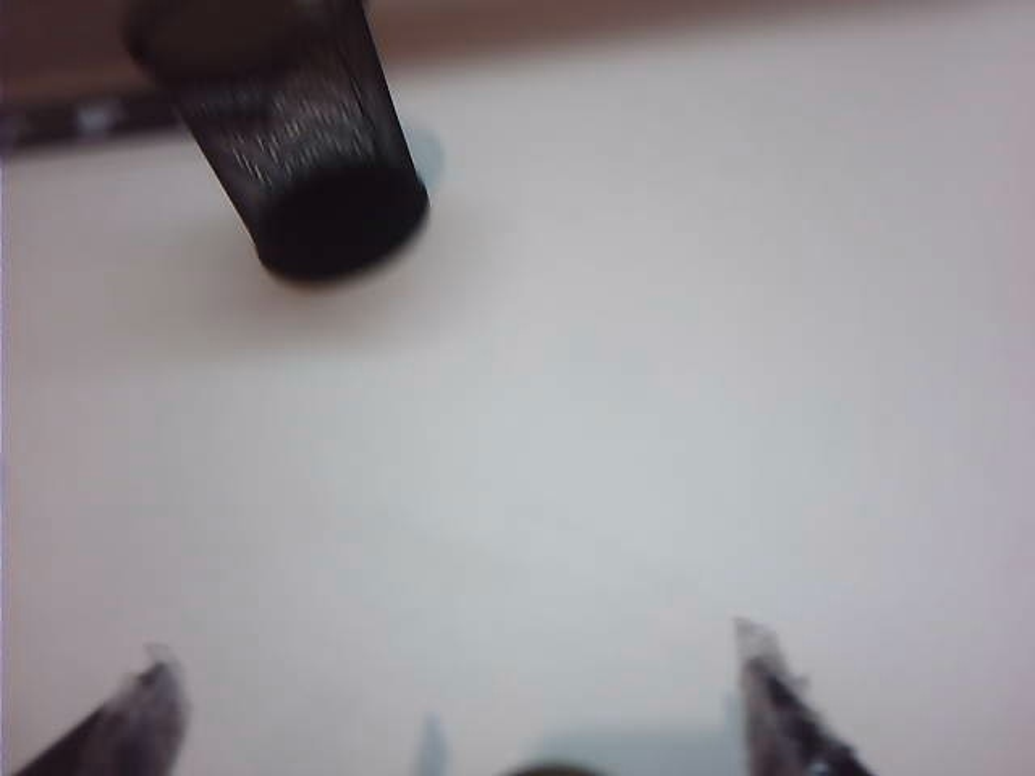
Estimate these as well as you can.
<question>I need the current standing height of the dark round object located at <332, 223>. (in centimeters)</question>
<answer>4.8 centimetres</answer>
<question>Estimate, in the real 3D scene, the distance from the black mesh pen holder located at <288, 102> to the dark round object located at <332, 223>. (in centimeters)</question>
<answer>5.5 centimetres</answer>
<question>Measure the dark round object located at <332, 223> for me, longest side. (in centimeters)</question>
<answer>7.6 centimetres</answer>
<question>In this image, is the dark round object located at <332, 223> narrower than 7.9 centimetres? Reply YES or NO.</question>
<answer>YES</answer>
